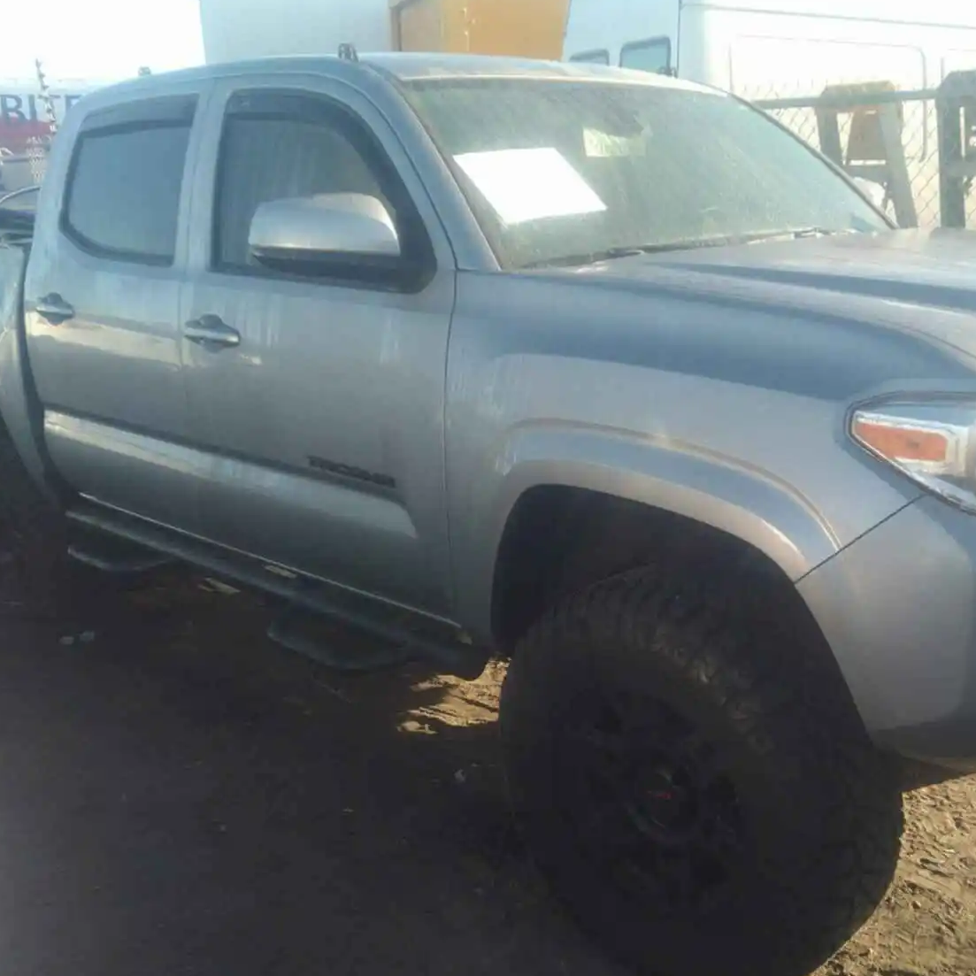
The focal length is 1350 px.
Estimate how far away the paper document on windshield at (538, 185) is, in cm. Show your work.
Edge pixels: (453, 157), (606, 209)
Physical size ≈ 37.6 cm
Apparent size = √((606 − 453)² + (209 − 157)²) = 162 px
Distance from the camera = focal length × physical size / apparent size = 1350 × 37.6 / 162 = 313.3 cm
